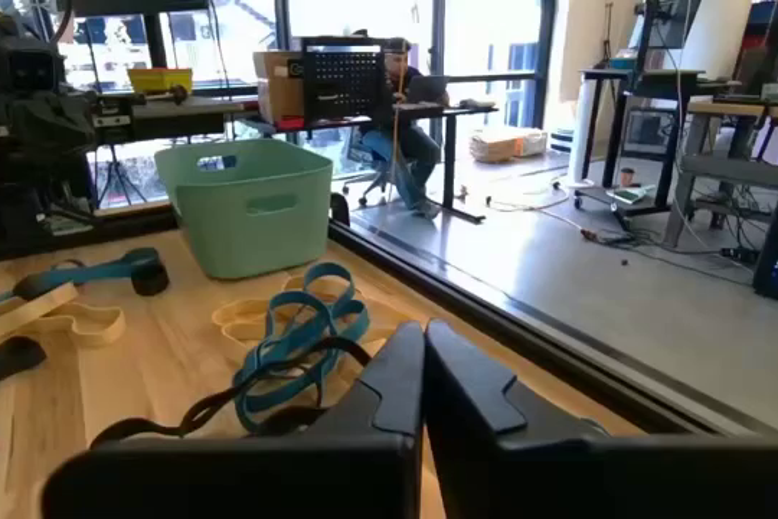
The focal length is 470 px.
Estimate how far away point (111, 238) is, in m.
0.672
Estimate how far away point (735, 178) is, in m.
2.508
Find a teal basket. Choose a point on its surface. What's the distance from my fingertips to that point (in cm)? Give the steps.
Where the fingertips would meet: at (427, 340), depth ≈ 10.9 cm
Teal basket: at (249, 186), depth ≈ 48.5 cm
Forward = object depth − fingertip depth = 48.5 − 10.9 = 37.6 cm
Right of the fingertips ≈ -14.8 cm
Down from the fingertips ≈ -9.5 cm
Distance = √(forward² + right² + down²) = √(37.6² + (-14.8)² + (-9.5)²) = 41.5 cm
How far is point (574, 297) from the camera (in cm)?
232.5
